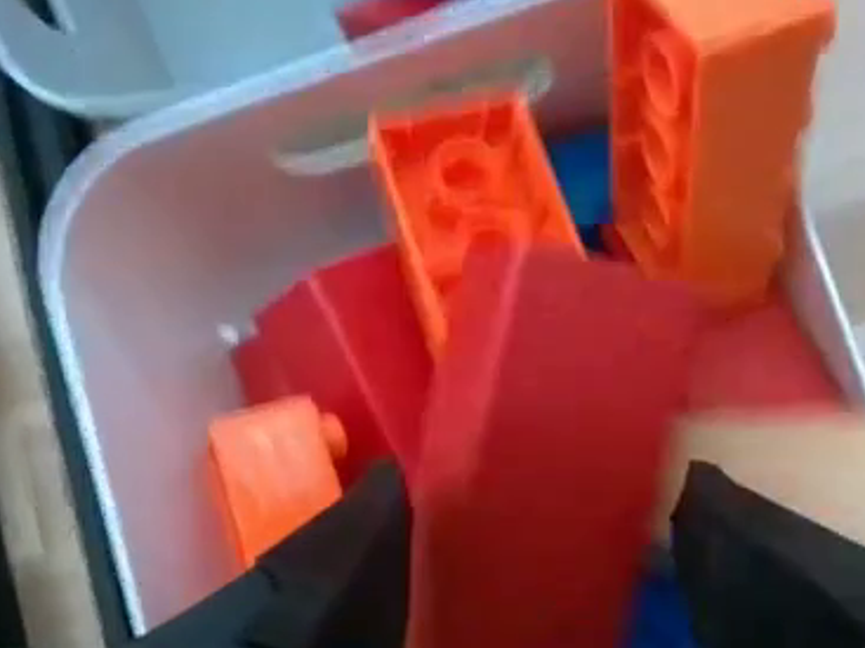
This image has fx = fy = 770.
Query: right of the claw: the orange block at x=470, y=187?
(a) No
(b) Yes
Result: a
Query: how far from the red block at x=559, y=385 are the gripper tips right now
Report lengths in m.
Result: 0.019 metres
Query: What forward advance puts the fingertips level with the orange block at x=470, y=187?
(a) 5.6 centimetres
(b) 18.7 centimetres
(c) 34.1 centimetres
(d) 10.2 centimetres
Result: a
